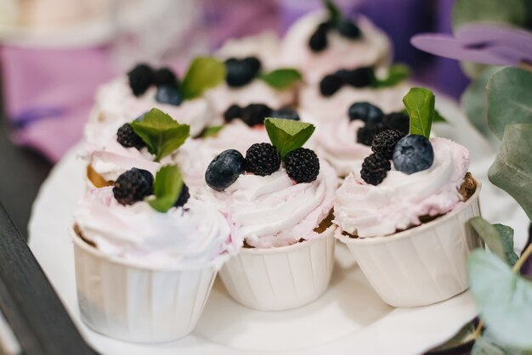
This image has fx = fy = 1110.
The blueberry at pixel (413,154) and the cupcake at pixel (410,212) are 25 millimeters apart.
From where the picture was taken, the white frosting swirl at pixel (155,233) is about 469 millimeters away.
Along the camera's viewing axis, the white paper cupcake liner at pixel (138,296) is 481 millimeters out.
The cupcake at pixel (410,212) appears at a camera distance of 474 millimeters.
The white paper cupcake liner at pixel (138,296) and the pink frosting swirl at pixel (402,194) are 122 millimeters apart.
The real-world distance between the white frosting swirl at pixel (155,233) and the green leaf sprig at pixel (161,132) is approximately 64 millimeters.
